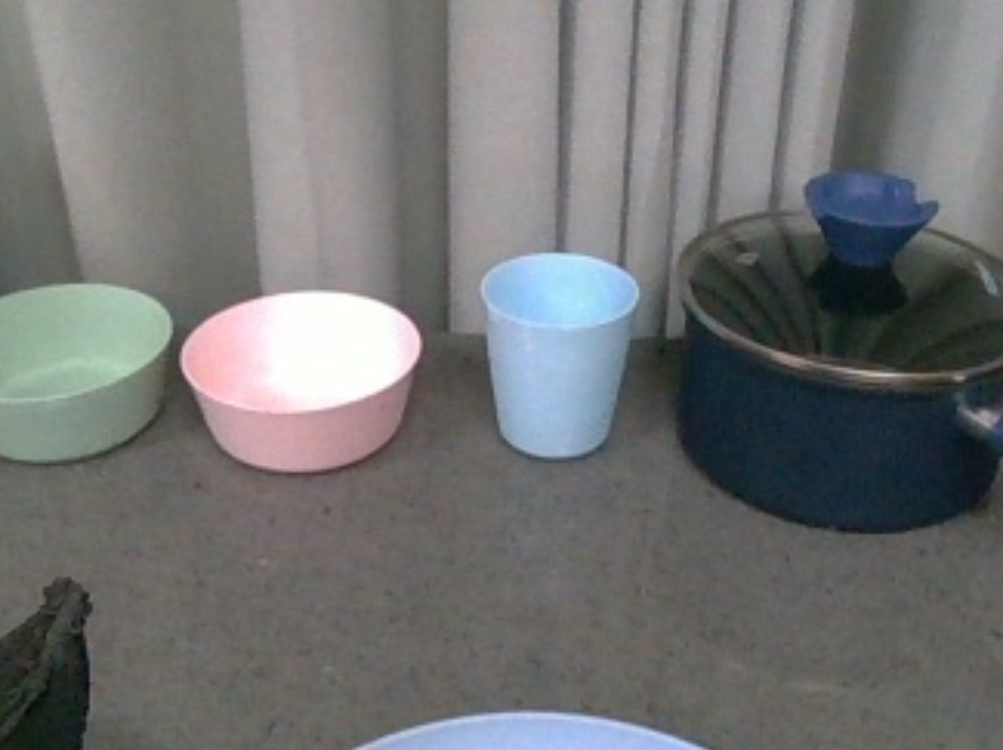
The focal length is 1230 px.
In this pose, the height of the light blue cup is 8.0 centimeters.
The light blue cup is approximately 6.2 centimeters in width.
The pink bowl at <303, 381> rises 4.2 centimeters from the table.
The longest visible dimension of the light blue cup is 10.3 centimeters.
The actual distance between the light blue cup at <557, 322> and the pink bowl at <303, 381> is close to 13.7 centimeters.
